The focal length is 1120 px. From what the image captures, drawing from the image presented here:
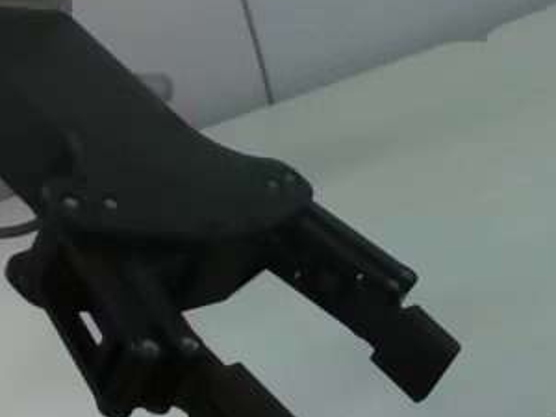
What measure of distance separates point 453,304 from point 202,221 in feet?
0.88

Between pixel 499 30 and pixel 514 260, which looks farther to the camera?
pixel 499 30

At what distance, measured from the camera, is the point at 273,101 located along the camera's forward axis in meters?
0.83

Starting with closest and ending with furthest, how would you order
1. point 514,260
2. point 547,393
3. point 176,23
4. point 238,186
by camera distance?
point 238,186, point 547,393, point 514,260, point 176,23

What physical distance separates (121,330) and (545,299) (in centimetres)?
29.4

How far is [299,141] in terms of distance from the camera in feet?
2.38

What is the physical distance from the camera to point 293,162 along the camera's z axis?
698 mm

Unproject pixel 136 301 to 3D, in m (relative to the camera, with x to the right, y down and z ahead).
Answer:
(-0.030, 0.020, 0.246)

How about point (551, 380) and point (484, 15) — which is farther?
point (484, 15)

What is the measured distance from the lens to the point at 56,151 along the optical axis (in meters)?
0.27

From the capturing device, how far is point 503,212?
1.884ft

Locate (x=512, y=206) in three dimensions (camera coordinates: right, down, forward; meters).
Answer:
(0.122, -0.001, 0.578)

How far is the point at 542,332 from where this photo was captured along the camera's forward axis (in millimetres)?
471

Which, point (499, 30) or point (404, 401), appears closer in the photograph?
point (404, 401)

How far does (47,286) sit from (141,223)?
0.03 m

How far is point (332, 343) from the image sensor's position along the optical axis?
1.659 ft

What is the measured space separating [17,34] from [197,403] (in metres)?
0.12

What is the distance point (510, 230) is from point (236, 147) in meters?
0.24

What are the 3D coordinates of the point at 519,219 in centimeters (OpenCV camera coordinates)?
(12.3, 0.5, 56.2)

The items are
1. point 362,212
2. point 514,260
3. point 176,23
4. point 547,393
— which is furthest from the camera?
point 176,23

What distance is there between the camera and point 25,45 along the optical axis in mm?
298

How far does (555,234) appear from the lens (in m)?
0.54

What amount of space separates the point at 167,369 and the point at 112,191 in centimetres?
4.5
